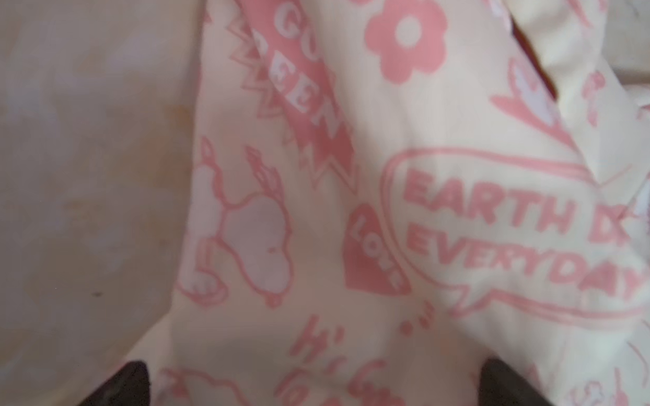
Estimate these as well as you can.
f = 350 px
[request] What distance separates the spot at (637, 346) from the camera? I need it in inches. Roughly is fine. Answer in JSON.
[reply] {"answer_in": 6}
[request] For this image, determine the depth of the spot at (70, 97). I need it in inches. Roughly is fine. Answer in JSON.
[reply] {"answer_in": 5}
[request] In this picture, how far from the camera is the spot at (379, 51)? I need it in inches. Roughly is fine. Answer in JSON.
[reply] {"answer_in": 3}
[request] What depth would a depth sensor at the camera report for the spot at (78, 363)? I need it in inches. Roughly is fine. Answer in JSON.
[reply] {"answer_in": 5}
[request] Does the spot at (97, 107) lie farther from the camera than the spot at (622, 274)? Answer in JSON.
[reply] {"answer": true}
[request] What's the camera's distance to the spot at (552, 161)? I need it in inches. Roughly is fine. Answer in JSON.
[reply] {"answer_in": 3}
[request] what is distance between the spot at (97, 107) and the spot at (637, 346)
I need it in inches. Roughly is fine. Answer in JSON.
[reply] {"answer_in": 9}
